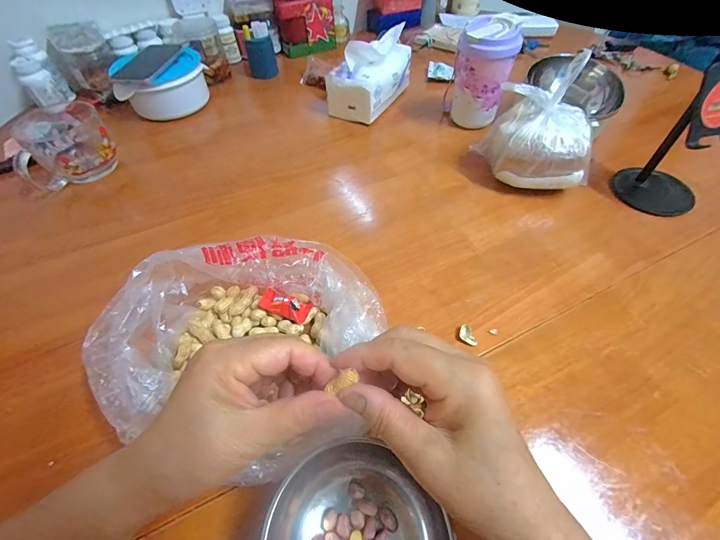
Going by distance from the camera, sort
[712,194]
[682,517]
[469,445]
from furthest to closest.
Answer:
[712,194]
[682,517]
[469,445]

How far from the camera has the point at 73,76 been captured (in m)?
0.685

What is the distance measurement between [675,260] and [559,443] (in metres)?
0.280

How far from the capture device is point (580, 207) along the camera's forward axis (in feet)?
1.462

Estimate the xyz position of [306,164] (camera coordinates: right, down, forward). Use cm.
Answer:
(-8.6, -17.0, 53.7)

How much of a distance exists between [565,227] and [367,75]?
401 mm

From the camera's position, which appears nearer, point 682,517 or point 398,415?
point 398,415

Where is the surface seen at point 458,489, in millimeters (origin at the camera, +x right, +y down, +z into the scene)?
(47, 105, 160)

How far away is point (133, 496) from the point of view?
0.569 feet

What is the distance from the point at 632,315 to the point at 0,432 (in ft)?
2.044

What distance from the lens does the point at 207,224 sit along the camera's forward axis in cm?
45.3

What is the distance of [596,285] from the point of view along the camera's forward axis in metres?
0.374

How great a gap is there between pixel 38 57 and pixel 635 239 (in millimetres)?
1096

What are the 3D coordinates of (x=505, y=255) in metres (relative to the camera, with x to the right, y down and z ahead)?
(0.175, -0.018, 0.402)

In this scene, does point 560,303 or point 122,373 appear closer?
point 122,373

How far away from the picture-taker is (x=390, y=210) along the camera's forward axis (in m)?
0.457

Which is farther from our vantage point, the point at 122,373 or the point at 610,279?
the point at 610,279

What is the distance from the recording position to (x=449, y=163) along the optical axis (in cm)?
52.2

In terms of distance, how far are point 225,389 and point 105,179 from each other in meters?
0.535

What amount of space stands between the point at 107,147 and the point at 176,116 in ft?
0.566

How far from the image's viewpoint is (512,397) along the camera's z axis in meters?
0.301

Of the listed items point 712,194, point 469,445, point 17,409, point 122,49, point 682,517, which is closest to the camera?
point 469,445

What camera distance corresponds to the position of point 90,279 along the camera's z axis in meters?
0.397
